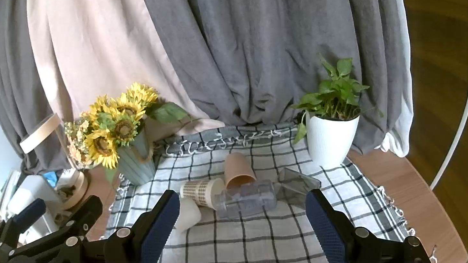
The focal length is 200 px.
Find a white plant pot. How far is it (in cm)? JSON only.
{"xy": [329, 138], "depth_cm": 42.9}
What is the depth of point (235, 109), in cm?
60.2
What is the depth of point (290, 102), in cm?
60.5
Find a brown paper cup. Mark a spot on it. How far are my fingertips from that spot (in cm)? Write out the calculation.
Where the fingertips would meet: pixel (242, 193), depth ≈ 12.9 cm
Brown paper cup: pixel (238, 170), depth ≈ 44.1 cm
Forward = object depth - fingertip depth = 44.1 - 12.9 = 31.2 cm
Right of the fingertips ≈ -0.8 cm
Down from the fingertips ≈ 3.4 cm
Total distance = √(forward² + right² + down²) = √(31.2² + (-0.8)² + 3.4²) = 31.4 cm
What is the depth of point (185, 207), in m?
0.385
